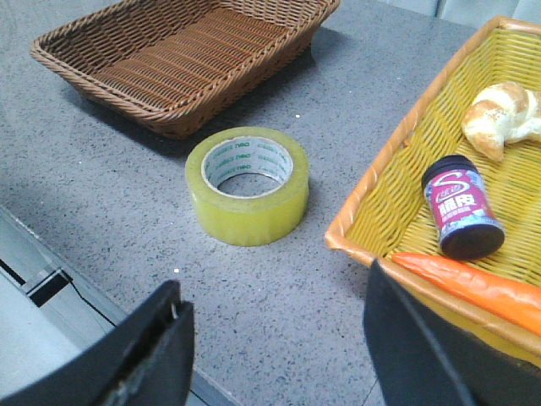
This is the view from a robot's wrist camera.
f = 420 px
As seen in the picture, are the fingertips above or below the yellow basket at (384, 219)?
below
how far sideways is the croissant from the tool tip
22.4 cm right
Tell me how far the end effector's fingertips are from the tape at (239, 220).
~23.0 cm
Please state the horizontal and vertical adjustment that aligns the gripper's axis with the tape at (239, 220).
2.8 cm left; 7.1 cm down
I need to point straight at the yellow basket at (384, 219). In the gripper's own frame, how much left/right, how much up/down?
9.1 cm right; 7.0 cm down
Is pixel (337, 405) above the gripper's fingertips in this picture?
no
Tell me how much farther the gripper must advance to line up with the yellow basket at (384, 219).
~21.7 cm
